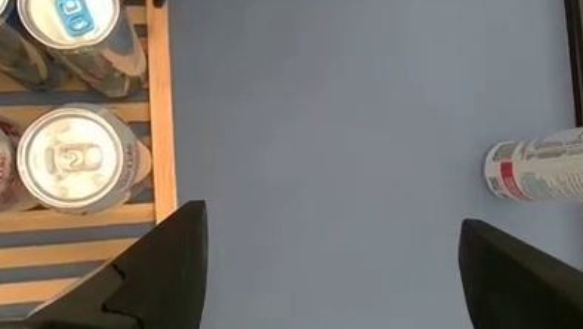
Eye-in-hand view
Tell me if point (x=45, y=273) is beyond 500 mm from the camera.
Nope
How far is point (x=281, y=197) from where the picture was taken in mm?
427 mm
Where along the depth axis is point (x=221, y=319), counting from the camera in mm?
410 mm
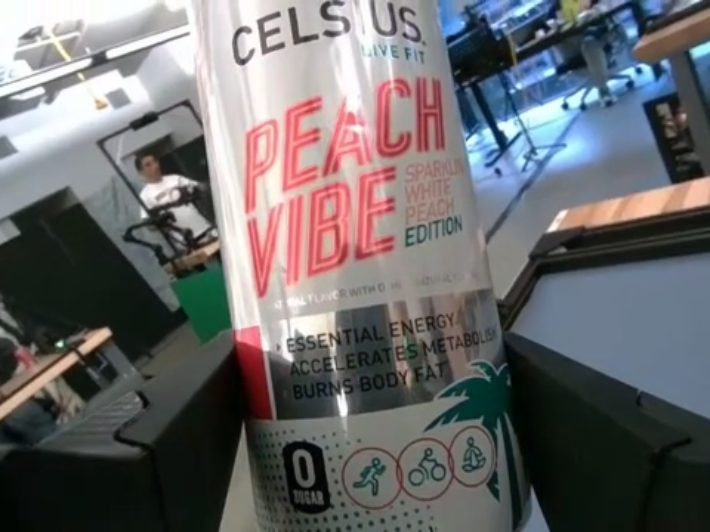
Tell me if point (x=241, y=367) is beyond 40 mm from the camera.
Yep
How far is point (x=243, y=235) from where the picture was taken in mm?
88 mm
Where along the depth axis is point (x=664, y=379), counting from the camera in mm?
440 mm
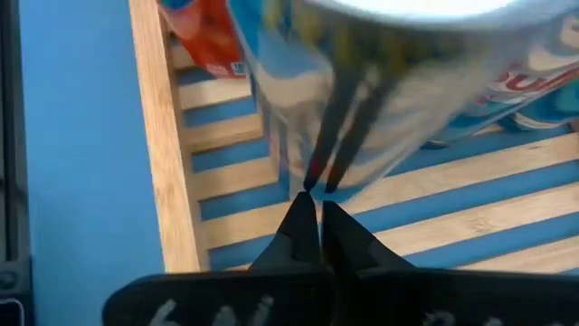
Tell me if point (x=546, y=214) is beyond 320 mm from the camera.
Nope
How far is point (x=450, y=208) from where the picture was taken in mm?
158 mm
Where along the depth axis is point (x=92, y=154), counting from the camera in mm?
175 mm
